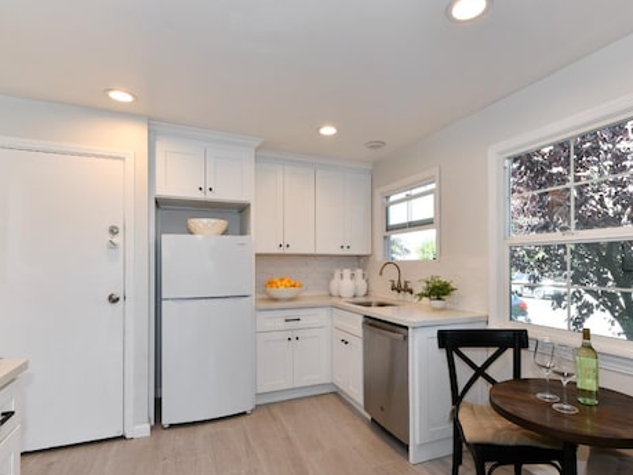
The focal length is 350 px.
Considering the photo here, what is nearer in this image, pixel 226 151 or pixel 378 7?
pixel 378 7

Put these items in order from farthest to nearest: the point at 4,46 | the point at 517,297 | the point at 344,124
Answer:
the point at 344,124, the point at 517,297, the point at 4,46

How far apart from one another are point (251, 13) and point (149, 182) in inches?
68.8

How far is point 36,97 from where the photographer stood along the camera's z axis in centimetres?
247

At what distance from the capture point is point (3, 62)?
206 centimetres

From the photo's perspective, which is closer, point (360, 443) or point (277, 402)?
point (360, 443)

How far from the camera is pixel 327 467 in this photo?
6.90 ft

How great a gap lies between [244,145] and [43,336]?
2.09m

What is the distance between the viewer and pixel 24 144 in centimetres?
245

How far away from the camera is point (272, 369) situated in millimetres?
3099

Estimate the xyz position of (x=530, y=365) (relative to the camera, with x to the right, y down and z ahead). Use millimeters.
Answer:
(1332, 797, 2050)

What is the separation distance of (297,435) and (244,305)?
1.10 meters

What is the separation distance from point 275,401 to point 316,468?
113 cm

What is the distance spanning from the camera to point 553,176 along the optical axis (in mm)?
2105

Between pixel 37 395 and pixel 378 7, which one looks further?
pixel 37 395

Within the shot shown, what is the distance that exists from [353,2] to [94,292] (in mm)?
2448

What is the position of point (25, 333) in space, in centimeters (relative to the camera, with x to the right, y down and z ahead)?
(-195, 65, 237)

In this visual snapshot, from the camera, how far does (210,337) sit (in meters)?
2.80

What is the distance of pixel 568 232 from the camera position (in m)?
1.94

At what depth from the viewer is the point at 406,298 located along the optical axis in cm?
334

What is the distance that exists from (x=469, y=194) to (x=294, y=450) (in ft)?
7.39

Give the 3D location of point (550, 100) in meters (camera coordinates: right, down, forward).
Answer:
(1.40, -0.81, 2.07)

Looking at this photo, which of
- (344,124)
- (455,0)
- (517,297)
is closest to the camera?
(455,0)
